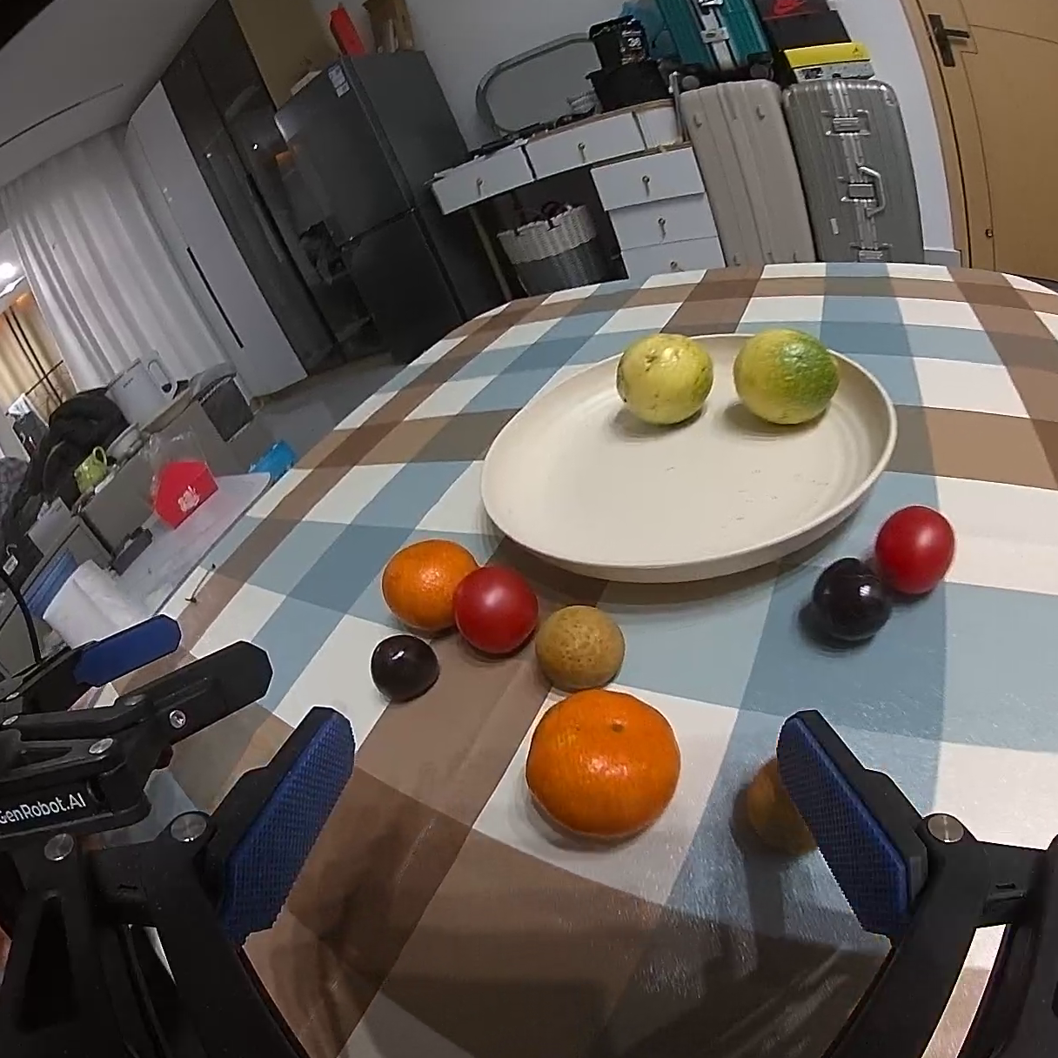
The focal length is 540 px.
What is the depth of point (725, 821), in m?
0.133
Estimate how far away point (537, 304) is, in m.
0.589
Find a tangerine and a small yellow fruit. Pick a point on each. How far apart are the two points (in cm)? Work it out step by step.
Tangerine: pixel (605, 755), depth: about 12.6 cm
Small yellow fruit: pixel (580, 649), depth: about 16.6 cm
Difference across the image: about 2.1 cm
Depth difference = 16.6 - 12.6 = 4.0 cm
Straight-line distance = sqrt(difference across the image^2 + depth difference^2) = sqrt(2.1^2 + 4.0^2) = 4.5 cm
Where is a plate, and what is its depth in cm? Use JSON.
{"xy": [614, 496], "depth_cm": 25.0}
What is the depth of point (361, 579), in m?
0.279
